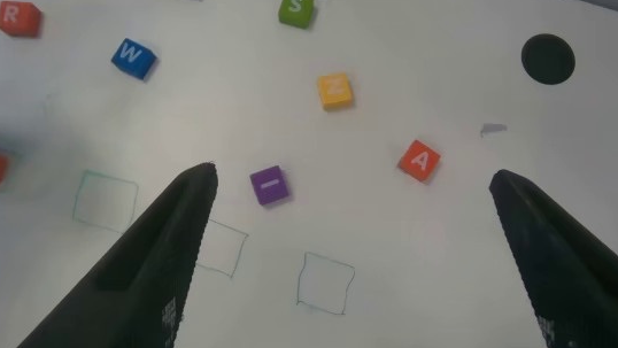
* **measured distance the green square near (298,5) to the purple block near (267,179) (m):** 0.18
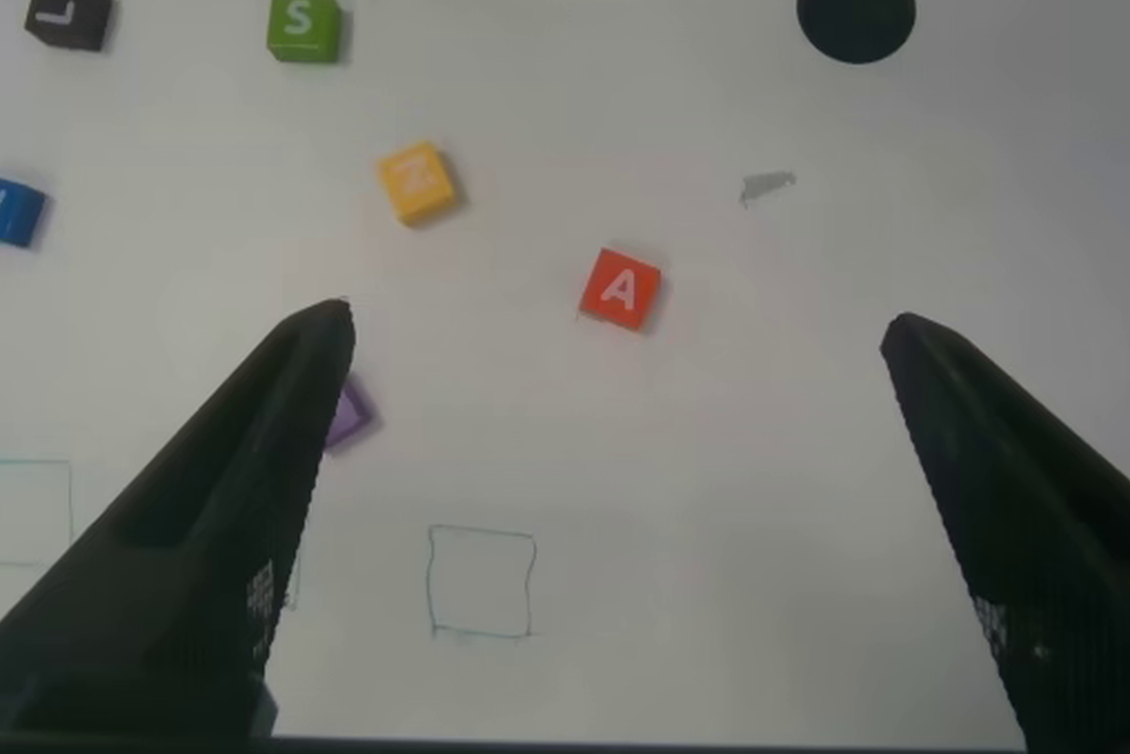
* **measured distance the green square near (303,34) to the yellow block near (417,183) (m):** 0.09
